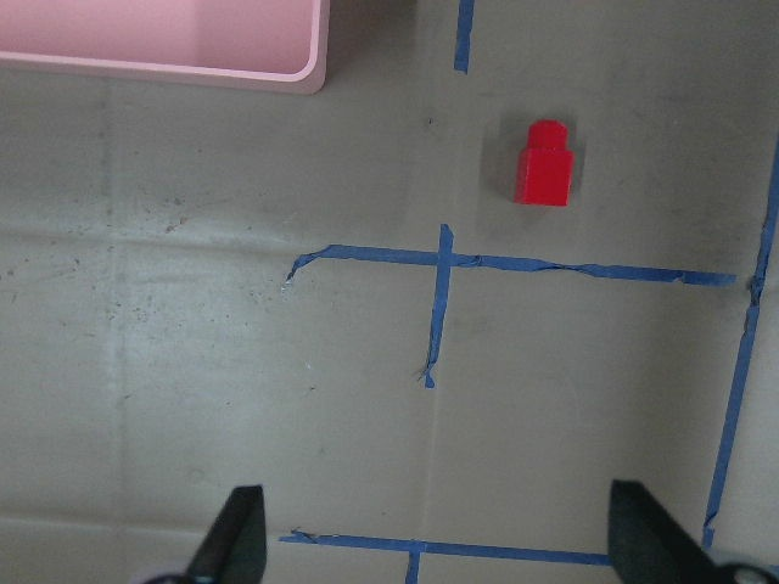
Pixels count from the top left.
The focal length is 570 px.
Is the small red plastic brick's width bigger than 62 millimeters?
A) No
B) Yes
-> A
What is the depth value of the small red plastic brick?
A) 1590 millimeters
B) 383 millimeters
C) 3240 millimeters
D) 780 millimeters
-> B
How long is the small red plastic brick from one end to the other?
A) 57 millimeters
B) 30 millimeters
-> A
